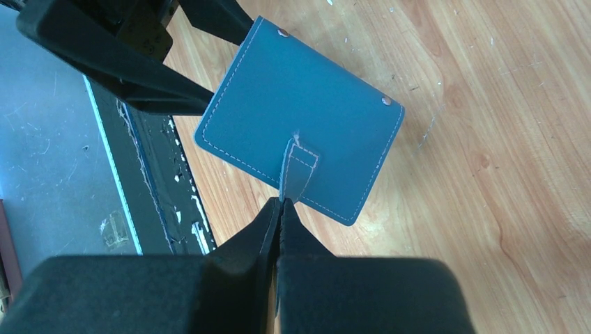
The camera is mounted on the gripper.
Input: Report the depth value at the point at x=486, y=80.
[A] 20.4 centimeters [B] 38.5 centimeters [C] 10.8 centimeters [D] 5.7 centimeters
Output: [A] 20.4 centimeters
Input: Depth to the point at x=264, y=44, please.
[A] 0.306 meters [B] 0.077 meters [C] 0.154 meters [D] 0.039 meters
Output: [C] 0.154 meters
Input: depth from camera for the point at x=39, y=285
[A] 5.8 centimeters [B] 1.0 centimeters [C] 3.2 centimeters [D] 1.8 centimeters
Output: [C] 3.2 centimeters
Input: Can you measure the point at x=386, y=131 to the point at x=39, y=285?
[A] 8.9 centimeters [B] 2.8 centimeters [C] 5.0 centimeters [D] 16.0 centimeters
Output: [D] 16.0 centimeters
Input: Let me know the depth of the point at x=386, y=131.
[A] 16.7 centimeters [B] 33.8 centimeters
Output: [A] 16.7 centimeters
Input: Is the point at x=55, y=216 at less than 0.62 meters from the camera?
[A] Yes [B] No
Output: [A] Yes
